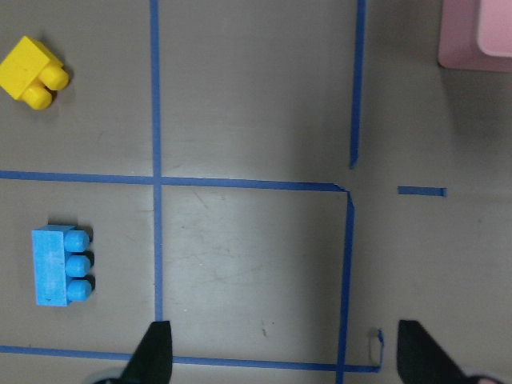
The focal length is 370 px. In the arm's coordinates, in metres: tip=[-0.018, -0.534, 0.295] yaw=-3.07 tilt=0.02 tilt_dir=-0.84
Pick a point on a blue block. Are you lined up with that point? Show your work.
Blue block: pixel (56, 243)
Where the gripper would land: (273, 215)
Error right in the picture ~ -0.260 m
Error up in the picture ~ -0.025 m
Picture right, in the arm's axes = (cos(yaw), sin(yaw)) = (cos(-3.07), sin(-3.07)) = (-0.997, -0.072)
Picture up, in the arm's axes = (-sin(yaw), cos(yaw)) = (0.072, -0.997)
Move = error right * picture right + error up * picture up = -0.260 * (-0.997, -0.072) + (-0.025) * (0.072, -0.997) = (0.257, 0.044) m
New position = tip + move = (-0.018, -0.534) + (0.257, 0.044) = (0.239, -0.490) m
Distance to move = sqrt(0.257**2 + 0.044**2) = 0.261 m
Lined up (within 0.02 m)? 0.261 >= 0.02, so no
